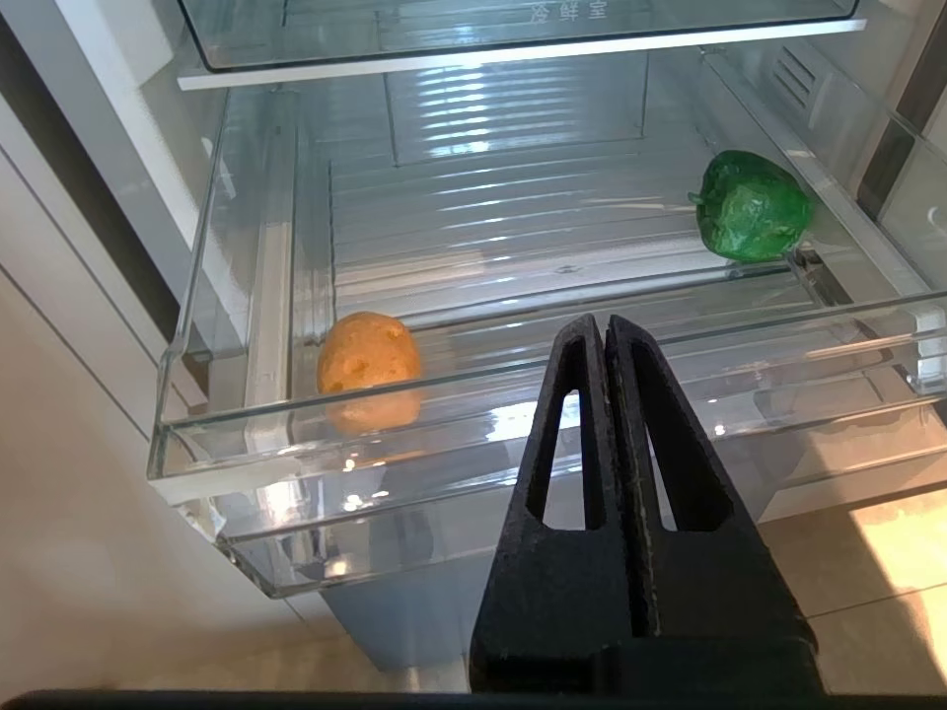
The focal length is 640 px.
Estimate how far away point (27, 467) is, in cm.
57.4
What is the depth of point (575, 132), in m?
0.594
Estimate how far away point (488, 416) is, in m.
0.269
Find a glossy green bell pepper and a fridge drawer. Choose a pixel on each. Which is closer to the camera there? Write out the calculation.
Glossy green bell pepper: at (752, 207), depth ≈ 45.9 cm
Fridge drawer: at (468, 410), depth ≈ 26.5 cm
Comparison: 26.5 < 45.9
Closer: fridge drawer
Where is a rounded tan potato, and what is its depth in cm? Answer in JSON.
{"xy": [367, 357], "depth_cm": 36.2}
